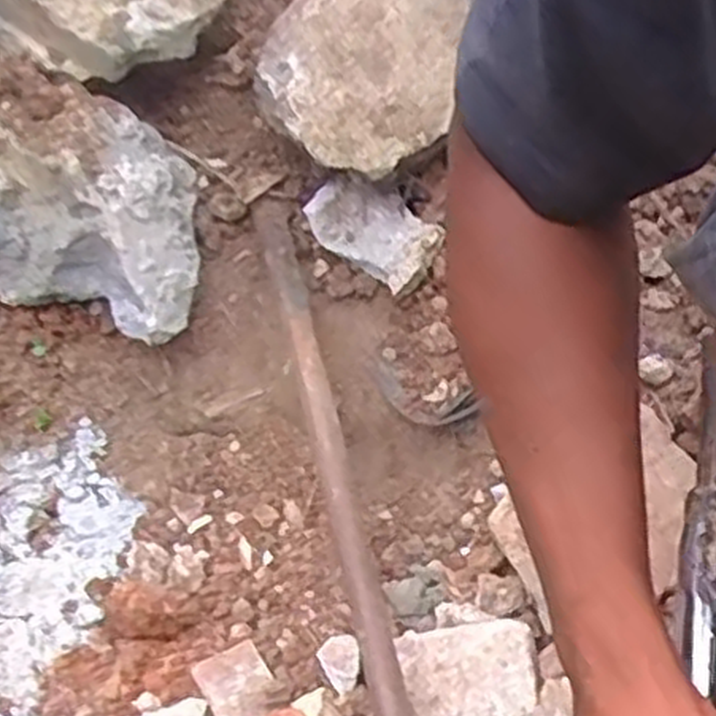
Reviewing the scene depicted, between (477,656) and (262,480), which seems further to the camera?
(262,480)

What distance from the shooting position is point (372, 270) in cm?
71.4

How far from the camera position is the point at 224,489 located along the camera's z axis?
0.738 meters

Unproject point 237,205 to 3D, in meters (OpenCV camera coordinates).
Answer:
(-0.088, -0.112, 0.749)

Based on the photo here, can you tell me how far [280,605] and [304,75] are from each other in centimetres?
36.5

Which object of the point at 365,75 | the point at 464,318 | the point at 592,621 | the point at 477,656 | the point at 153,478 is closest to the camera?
the point at 592,621

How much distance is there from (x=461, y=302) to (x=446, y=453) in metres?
0.313

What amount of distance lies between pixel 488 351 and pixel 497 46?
12.2cm

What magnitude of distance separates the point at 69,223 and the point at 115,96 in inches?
3.93

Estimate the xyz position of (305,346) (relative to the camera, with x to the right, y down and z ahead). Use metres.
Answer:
(-0.035, -0.007, 0.683)

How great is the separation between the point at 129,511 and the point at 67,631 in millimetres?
95

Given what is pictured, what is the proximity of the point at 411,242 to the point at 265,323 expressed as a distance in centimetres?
13.4

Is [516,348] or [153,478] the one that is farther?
[153,478]

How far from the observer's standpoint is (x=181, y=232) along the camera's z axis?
28.61 inches

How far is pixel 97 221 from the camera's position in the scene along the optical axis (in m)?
0.677

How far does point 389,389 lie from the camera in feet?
2.364

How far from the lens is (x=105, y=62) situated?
0.696 m

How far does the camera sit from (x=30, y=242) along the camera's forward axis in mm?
714

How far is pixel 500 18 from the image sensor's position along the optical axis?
35.8cm

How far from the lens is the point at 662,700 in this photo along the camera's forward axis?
14.55 inches

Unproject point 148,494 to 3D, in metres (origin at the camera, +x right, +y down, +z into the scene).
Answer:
(-0.156, 0.104, 0.746)

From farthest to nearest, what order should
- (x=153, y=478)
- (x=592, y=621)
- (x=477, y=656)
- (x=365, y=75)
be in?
(x=153, y=478) > (x=365, y=75) > (x=477, y=656) > (x=592, y=621)

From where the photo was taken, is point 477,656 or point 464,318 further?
point 477,656
